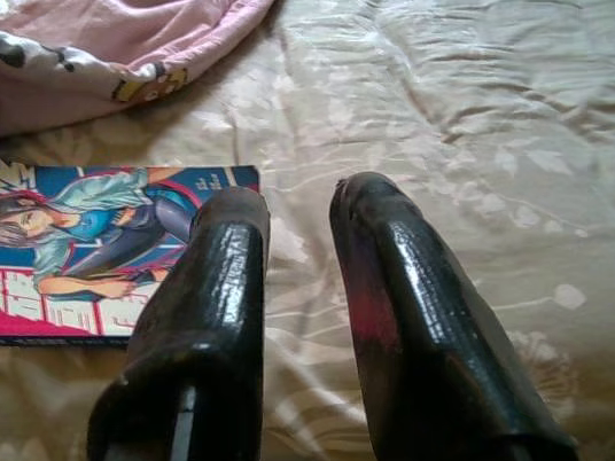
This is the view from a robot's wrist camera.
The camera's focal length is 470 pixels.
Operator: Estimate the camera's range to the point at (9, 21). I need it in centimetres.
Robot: 40.8 cm.
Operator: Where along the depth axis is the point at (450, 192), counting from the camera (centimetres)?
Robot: 40.1 cm.
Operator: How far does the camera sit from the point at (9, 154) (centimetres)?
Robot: 36.8 cm.
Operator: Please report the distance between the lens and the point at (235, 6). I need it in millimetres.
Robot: 532 mm.
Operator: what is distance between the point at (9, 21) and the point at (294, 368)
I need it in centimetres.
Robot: 39.5 cm.
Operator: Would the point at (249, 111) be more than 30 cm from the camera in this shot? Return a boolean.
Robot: True
